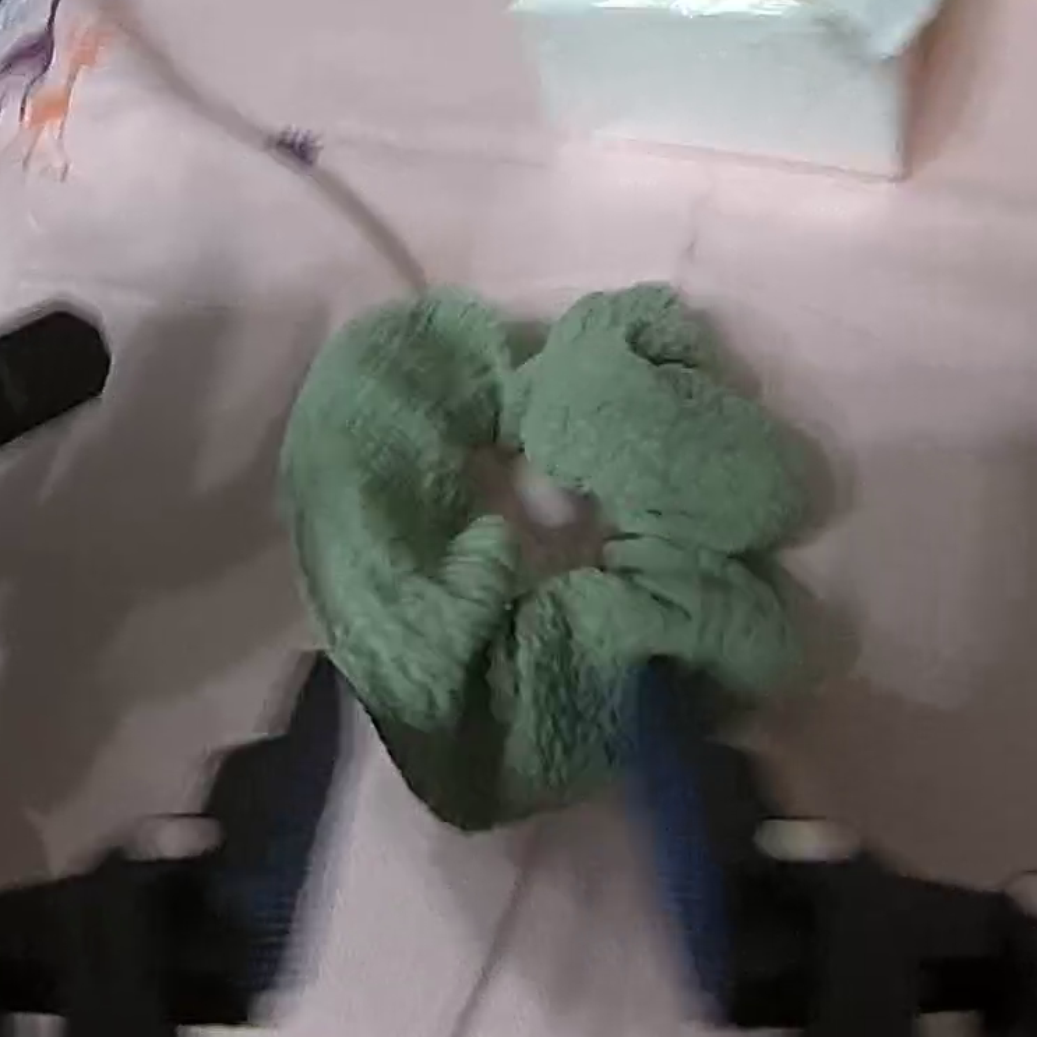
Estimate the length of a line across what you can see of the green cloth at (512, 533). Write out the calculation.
True size ~ 8.1 cm
Endpoints: (325, 638), (749, 402)
Apparent size = sqrt((749 - 325)**2 + (638 - 402)**2) = 485 px
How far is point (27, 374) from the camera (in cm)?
11.5
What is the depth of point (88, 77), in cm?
26.1
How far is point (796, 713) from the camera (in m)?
0.134
